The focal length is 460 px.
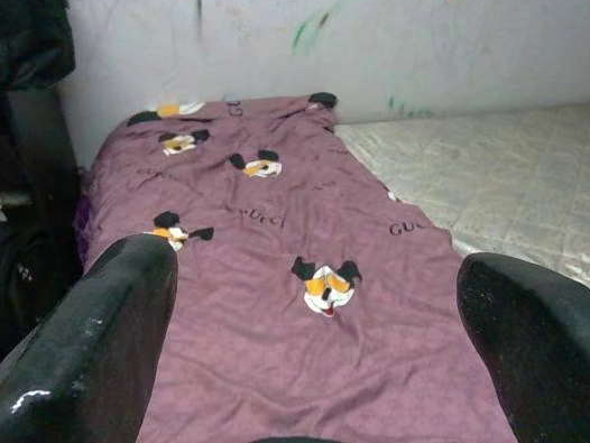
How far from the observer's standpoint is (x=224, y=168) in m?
1.022

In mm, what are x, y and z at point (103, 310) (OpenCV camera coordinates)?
(-28, 13, 66)

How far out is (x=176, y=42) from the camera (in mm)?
1203

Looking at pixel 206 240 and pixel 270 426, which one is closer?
pixel 270 426

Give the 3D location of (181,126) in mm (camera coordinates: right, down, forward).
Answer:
(-300, -250, 1203)

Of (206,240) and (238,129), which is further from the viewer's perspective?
(238,129)

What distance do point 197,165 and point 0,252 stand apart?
42.8 cm

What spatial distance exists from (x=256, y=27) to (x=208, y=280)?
0.812 metres

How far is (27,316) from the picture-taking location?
0.908m

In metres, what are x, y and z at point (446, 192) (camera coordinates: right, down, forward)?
(0.333, -0.064, 1.011)

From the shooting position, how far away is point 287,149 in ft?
3.745

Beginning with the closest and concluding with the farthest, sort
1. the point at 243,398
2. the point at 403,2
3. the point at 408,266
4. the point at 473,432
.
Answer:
the point at 473,432 < the point at 243,398 < the point at 408,266 < the point at 403,2

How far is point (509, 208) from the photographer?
950mm

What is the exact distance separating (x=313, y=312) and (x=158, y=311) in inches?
22.51

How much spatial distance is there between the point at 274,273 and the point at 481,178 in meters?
0.618

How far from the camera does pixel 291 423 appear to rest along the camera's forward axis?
0.488 meters

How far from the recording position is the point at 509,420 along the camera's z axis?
8.2 cm

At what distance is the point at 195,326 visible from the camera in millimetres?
624

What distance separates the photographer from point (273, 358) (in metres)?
0.572

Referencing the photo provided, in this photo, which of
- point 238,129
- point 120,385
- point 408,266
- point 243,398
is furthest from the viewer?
point 238,129

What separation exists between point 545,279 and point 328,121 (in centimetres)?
125.1

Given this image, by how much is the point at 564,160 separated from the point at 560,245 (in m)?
0.461

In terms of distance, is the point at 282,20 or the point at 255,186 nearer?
the point at 255,186
